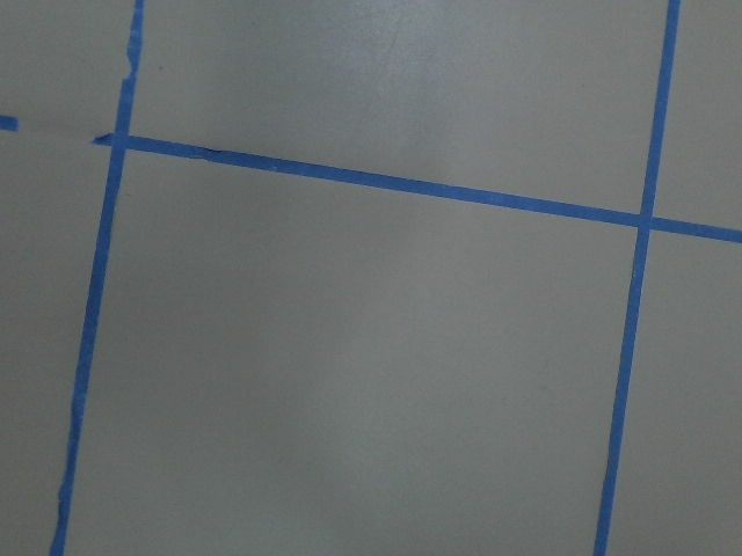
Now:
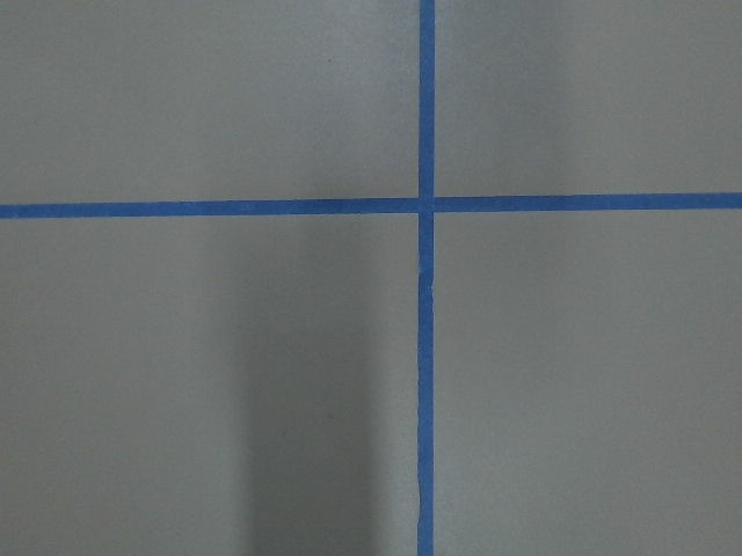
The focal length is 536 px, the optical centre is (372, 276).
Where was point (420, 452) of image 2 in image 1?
[610, 424]
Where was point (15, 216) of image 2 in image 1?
[278, 169]
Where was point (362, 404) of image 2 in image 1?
[570, 380]
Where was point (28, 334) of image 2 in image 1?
[276, 283]
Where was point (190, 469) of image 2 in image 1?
[415, 422]
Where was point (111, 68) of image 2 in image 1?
[391, 50]
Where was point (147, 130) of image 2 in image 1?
[417, 114]
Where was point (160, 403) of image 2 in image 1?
[395, 361]
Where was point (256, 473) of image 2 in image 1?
[473, 430]
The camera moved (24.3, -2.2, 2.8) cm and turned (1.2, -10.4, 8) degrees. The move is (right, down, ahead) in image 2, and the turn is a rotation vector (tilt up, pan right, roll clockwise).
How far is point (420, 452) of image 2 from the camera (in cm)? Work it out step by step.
Same point in image 1: (610, 424)
Lens distortion: small
With the camera's turn undone = (610, 424) rotated by (-1.2, 10.4, -8) degrees = (762, 407)
Disparity in x = 762 − 420 = 342 px
Pixels from centre = 762 − 372 = 390 px
Depth = (focal length × move right − pixels from centre × move ahead) / disparity = (536 × 24.3 − 390 × 2.8) / 342 = (13024.8 − 1092) / 342 = 11932.8 / 342 = 34.9 cm
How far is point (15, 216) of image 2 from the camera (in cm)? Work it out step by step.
Same point in image 1: (278, 169)
Lens distortion: small
With the camera's turn undone = (278, 169) rotated by (-1.2, 10.4, -8) degrees = (363, 189)
Disparity in x = 363 − 15 = 348 px
Pixels from centre = 363 − 372 = -9 px
Depth = (focal length × move right − pixels from centre × move ahead) / disparity = (536 × 24.3 − (-9) × 2.8) / 348 = (13024.8 − (-25.2)) / 348 = 13050 / 348 = 37.5 cm
